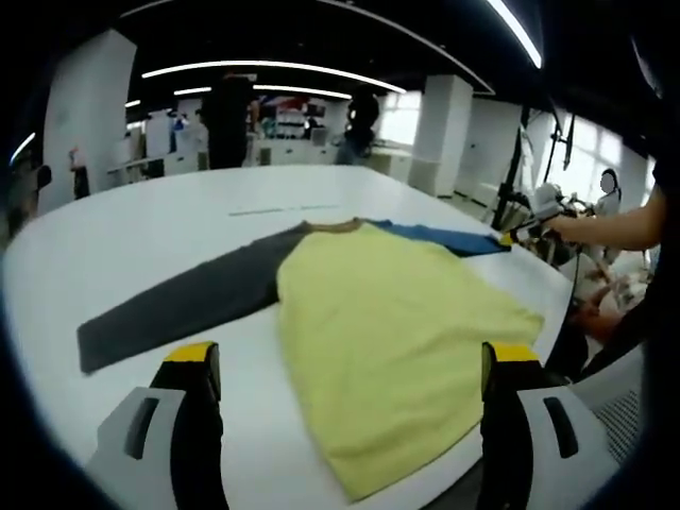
deeper object, point (x=522, y=131) vs point (x=446, y=185):
Point (x=446, y=185)
deeper object, point (x=381, y=201) vs point (x=299, y=215):
Point (x=381, y=201)
deeper object, point (x=343, y=336) vs point (x=172, y=273):
Point (x=172, y=273)
depth reading for point (x=300, y=270):
12.4 inches
